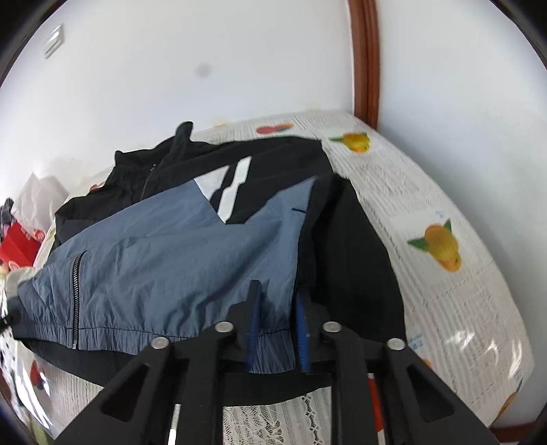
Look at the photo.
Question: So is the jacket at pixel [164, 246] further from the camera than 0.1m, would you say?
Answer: yep

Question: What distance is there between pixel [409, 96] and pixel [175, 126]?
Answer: 0.562m

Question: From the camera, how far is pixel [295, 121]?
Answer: 0.440m

